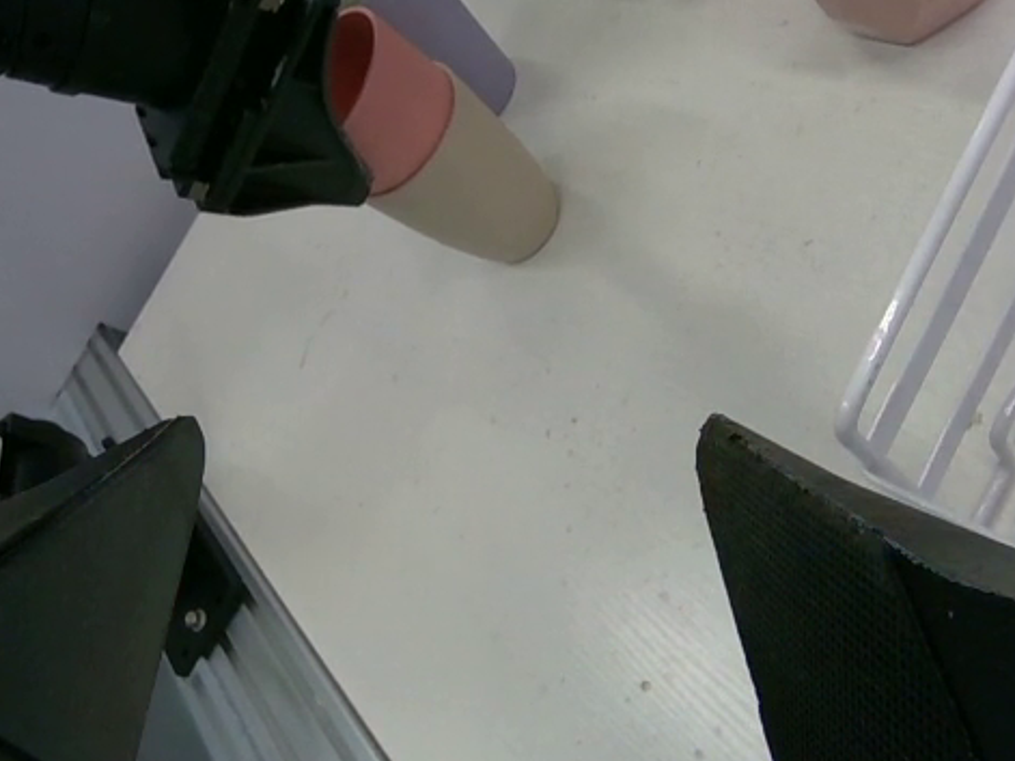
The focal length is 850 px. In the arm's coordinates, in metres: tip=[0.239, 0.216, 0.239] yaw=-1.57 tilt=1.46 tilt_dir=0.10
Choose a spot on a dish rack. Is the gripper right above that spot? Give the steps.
Dish rack: at (983, 404)
Going straight down, the gripper lands at: (872, 619)
Offset right in the image ≈ 0.055 m
Offset up in the image ≈ 0.066 m
Image right, in the arm's axes = (cos(yaw), sin(yaw)) = (cos(-1.57), sin(-1.57)) = (0.001, -1.000)
Image up, in the arm's axes = (-sin(yaw), cos(yaw)) = (1.000, 0.001)
Move = offset right · image right + offset up · image up = 0.055 · (0.001, -1.000) + 0.066 · (1.000, 0.001) = (0.066, -0.055) m
Target = tip + move = (0.239, 0.216) + (0.066, -0.055) = (0.305, 0.161) m
Distance to move = √(0.066² + (-0.055)²) = 0.086 m
Lined up (within 0.02 m)? 0.086 ≥ 0.02, so no
